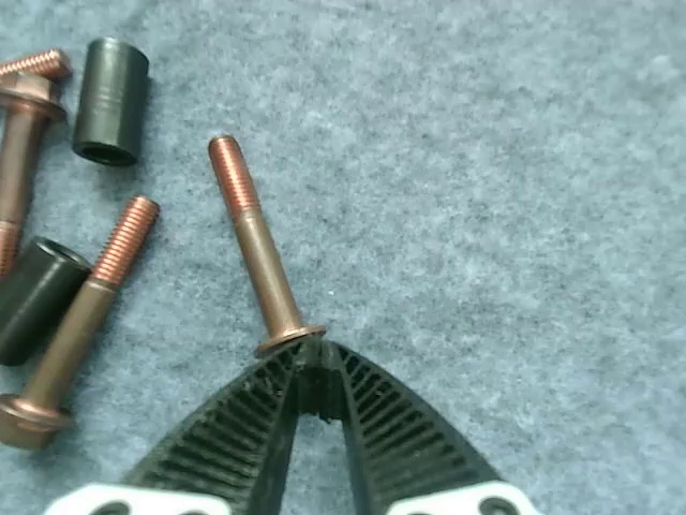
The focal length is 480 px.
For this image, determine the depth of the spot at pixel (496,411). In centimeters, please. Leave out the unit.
13.5

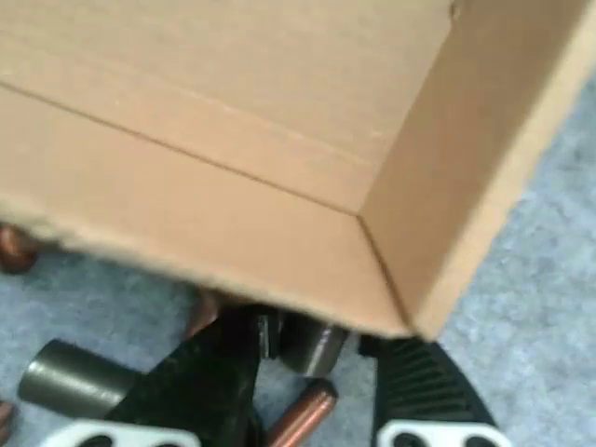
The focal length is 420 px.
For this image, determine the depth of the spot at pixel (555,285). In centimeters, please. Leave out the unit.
11.4

